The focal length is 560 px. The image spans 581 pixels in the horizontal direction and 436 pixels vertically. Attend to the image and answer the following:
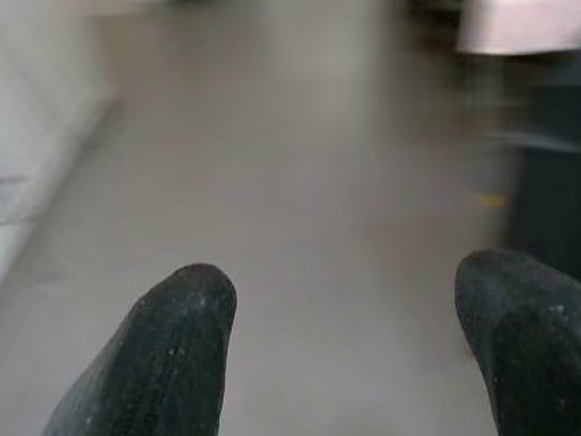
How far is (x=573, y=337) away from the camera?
2.63 inches

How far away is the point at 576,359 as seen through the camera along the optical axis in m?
0.065

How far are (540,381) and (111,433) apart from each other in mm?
52

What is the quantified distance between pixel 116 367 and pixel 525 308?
5.4cm

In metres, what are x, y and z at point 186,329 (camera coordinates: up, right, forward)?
(-0.015, -0.014, 0.078)

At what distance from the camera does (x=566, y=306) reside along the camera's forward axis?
72 mm

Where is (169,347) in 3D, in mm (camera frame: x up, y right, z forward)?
(-17, -16, 73)

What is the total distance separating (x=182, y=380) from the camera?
0.071 m

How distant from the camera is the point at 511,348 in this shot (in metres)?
0.078

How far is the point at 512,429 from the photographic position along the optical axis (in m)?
0.078

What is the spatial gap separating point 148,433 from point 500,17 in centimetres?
110.6

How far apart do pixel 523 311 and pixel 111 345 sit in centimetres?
5.6

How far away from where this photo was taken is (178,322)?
7.8 centimetres

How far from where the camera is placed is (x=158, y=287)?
0.090 metres

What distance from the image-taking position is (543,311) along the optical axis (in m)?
0.073

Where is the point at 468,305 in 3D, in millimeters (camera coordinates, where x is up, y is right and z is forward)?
(-15, 31, 95)
